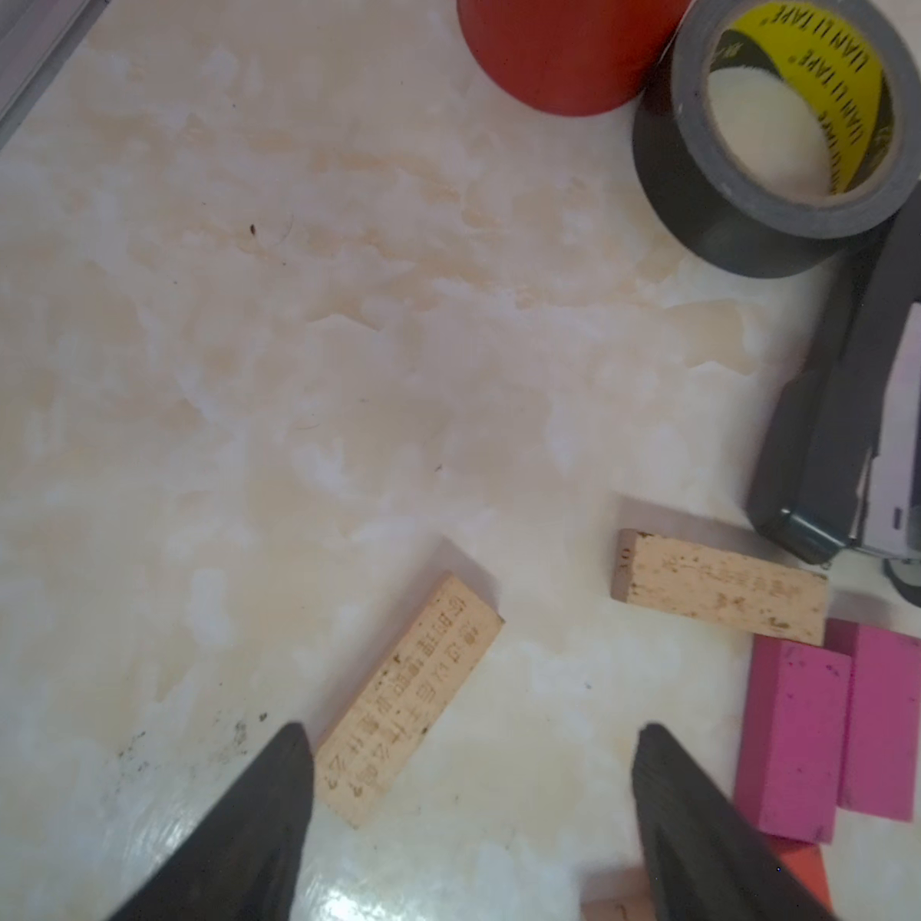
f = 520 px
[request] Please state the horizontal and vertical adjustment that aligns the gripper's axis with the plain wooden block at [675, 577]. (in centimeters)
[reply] Go 7.1 centimeters to the right and 2.9 centimeters down.
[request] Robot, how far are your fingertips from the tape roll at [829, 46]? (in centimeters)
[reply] Around 27.6 centimeters, I'd say.
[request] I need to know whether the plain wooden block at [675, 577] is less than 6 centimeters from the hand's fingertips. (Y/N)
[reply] N
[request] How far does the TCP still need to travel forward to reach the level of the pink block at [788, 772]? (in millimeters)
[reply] About 50 millimeters, forward only.
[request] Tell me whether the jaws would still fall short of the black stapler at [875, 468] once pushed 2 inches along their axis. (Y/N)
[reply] Y
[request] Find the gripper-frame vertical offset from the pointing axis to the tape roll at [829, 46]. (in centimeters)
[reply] For the arm to point straight at the tape roll at [829, 46], its up/down shift in the gripper's frame is 13.3 centimeters up.
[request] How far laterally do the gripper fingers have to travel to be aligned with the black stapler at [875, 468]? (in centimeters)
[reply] Something like 14.6 centimeters to the right.
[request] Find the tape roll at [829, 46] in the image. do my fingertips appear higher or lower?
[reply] The fingertips are lower in the image.
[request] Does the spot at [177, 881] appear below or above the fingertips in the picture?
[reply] In the picture, the spot at [177, 881] is below the fingertips.
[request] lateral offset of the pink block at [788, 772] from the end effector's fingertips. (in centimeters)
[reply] Probably 10.8 centimeters to the right.
